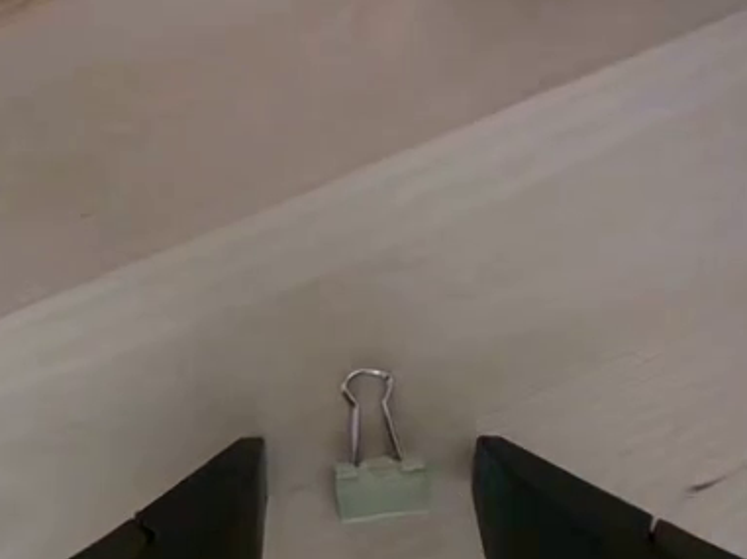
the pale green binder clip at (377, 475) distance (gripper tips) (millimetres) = 7
